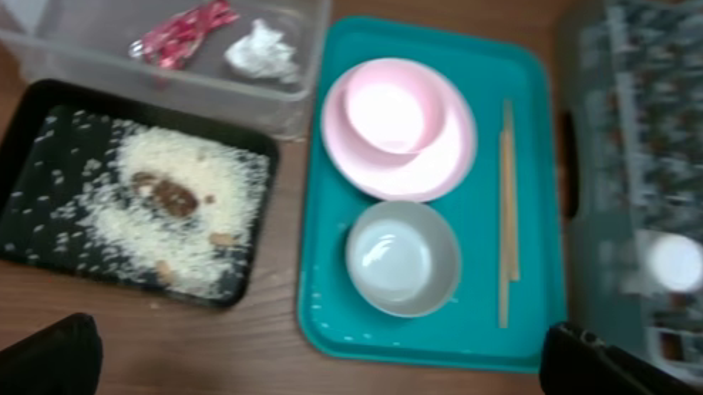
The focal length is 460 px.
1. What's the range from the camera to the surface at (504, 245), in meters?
0.562
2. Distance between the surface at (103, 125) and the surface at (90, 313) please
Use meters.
0.199
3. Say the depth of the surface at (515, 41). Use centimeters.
65.5
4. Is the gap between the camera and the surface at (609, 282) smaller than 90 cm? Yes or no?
Yes.
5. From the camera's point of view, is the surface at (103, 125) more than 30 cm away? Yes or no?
Yes.
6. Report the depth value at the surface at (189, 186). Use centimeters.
48.9
